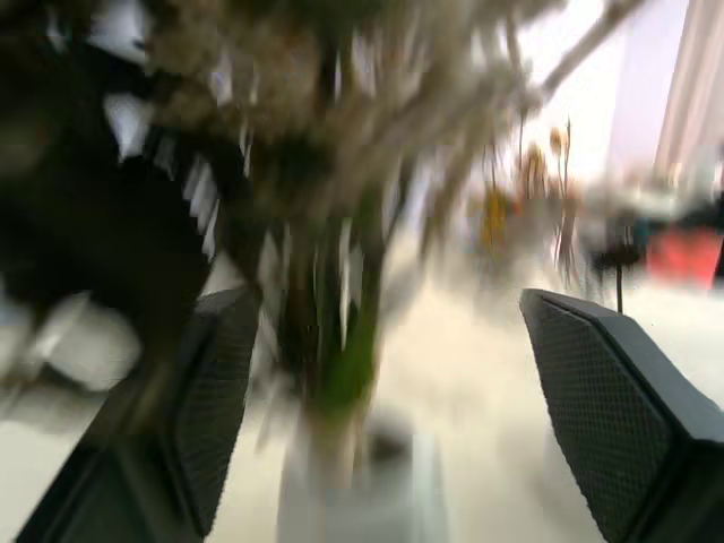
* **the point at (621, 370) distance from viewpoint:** 66mm
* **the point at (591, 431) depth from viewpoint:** 73mm
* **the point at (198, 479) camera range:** 66mm
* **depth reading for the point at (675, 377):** 63mm
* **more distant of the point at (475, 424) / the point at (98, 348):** The point at (475, 424)
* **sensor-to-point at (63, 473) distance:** 56mm
